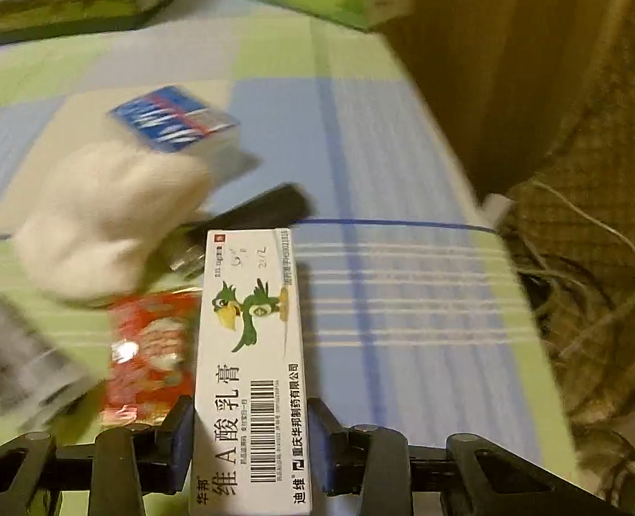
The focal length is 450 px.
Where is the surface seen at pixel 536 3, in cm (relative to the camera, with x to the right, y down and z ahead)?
(36.2, -40.7, 58.5)

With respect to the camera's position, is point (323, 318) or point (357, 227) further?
point (357, 227)

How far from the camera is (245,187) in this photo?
26.5 centimetres

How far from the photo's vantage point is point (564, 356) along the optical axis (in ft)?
1.889

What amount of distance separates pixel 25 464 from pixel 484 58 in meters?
0.764

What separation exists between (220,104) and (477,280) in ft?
0.733

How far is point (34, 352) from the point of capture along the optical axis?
0.158m

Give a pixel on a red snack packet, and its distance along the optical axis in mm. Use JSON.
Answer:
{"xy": [148, 354], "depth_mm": 173}

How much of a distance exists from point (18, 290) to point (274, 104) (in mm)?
224

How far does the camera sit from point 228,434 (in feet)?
0.417

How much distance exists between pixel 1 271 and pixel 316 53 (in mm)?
328

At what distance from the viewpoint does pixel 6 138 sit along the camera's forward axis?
29.7 centimetres

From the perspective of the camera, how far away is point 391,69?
0.390 m

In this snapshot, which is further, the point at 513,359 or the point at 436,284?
the point at 436,284

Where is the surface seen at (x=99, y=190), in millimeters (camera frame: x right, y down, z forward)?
(-96, -32, 186)

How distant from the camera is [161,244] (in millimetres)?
223

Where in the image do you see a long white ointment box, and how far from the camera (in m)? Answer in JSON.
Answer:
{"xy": [251, 365], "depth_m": 0.143}

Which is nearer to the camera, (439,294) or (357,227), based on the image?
(439,294)

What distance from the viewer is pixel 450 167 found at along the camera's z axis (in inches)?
11.67
